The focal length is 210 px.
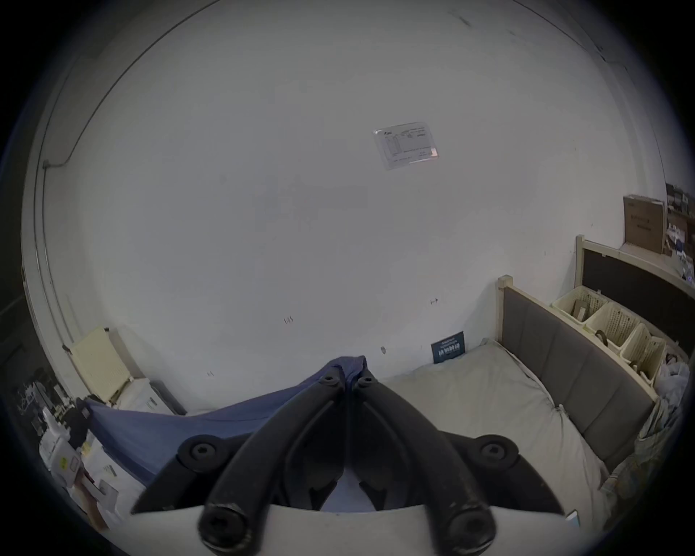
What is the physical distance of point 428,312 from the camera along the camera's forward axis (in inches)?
32.93

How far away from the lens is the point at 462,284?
2.638ft

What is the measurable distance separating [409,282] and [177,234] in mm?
1058

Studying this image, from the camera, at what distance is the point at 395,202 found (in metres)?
0.716

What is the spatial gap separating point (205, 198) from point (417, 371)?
48.66 inches

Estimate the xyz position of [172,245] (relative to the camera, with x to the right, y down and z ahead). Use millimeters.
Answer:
(-827, -156, 735)

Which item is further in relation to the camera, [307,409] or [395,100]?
[395,100]

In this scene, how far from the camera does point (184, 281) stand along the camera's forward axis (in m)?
0.786

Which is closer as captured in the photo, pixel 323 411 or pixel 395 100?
pixel 323 411

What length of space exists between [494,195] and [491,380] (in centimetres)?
77.2

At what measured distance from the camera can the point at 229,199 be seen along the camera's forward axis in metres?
0.695

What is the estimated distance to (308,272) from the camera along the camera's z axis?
78.3cm

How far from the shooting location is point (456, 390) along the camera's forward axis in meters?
0.690

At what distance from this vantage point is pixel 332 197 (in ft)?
2.326

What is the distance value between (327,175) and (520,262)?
38.11 inches

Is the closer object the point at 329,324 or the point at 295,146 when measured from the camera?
the point at 295,146

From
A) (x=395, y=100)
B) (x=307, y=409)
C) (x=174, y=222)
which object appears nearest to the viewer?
(x=307, y=409)

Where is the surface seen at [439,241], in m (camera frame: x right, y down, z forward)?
(0.366, -0.145, 0.755)

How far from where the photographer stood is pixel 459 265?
78.1 centimetres

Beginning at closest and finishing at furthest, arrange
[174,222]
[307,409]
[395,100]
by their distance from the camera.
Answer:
[307,409]
[395,100]
[174,222]

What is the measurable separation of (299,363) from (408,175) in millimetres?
929

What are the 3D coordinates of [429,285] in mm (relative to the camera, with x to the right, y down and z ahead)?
(337, 30, 804)

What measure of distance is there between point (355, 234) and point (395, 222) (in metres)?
0.159
